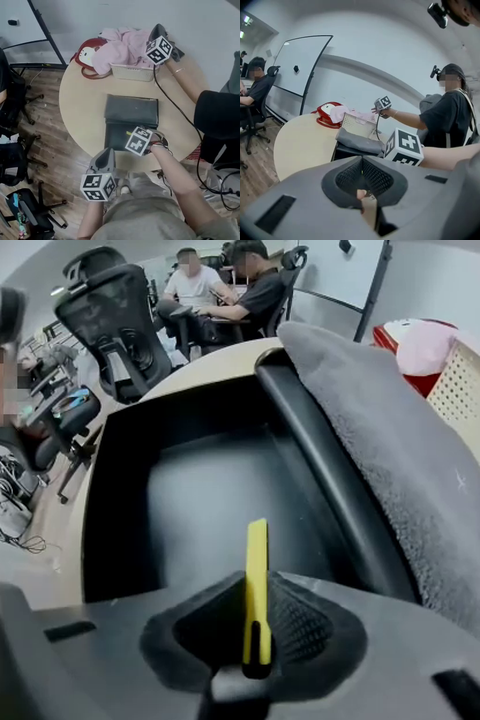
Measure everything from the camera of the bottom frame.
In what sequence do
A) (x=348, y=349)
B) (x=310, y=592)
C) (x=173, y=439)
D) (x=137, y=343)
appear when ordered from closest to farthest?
(x=310, y=592) < (x=348, y=349) < (x=173, y=439) < (x=137, y=343)

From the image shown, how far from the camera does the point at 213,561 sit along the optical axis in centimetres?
11.2

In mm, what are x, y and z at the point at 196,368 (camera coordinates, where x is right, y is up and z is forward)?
(-72, 180, 254)

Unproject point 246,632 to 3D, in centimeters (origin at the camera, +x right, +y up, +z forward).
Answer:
(0.2, -9.1, 8.3)

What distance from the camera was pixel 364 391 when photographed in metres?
0.07

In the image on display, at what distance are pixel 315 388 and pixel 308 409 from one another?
1.3cm

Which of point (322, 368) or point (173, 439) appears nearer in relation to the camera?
point (322, 368)

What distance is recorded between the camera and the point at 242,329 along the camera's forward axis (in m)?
0.88

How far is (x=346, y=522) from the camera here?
62mm

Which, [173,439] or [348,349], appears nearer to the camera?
[348,349]

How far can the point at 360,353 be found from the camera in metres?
0.10

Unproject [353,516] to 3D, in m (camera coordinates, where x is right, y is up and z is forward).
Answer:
(0.046, -0.015, 0.060)

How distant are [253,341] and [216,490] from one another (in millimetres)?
359

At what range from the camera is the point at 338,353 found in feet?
0.29

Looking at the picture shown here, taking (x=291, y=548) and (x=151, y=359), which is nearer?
(x=291, y=548)

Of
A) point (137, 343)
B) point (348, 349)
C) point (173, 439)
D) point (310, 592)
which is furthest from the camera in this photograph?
point (137, 343)

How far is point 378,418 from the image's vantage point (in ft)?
0.21

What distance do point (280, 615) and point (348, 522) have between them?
61 millimetres

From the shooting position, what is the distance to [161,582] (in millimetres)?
108

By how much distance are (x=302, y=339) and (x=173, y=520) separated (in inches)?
6.29

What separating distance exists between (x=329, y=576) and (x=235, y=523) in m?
0.07

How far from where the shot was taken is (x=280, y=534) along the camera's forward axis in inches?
4.56

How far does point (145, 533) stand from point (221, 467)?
81 mm
